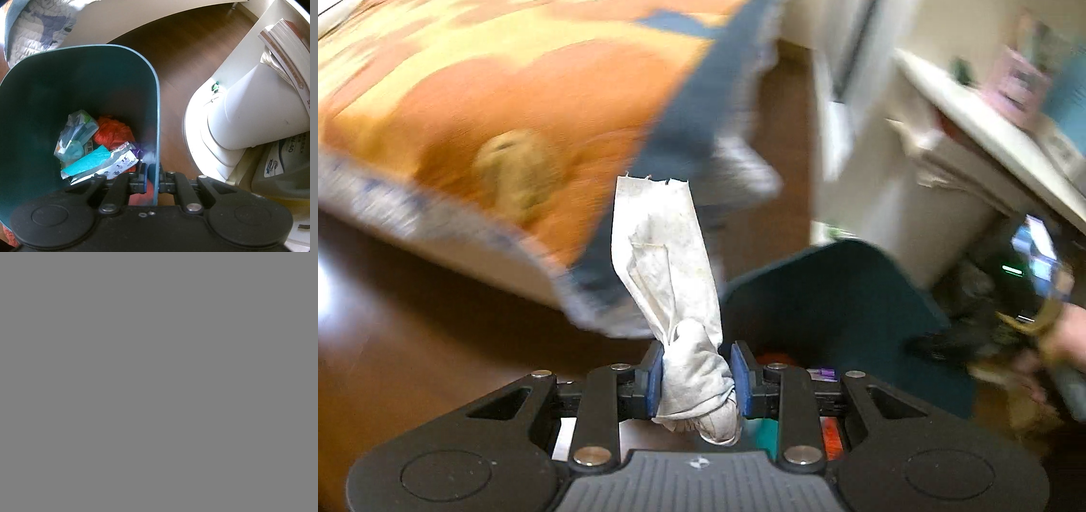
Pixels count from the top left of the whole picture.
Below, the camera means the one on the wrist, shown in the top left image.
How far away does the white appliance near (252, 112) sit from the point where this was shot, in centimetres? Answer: The depth is 21.0cm.
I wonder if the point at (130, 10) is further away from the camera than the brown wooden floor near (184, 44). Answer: No
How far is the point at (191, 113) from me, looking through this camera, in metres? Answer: 0.355m or so.
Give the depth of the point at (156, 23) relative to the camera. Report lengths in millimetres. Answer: About 421mm.
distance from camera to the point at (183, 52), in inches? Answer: 16.0in from the camera.
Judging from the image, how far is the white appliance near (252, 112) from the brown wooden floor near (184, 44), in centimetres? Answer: About 34.1cm.
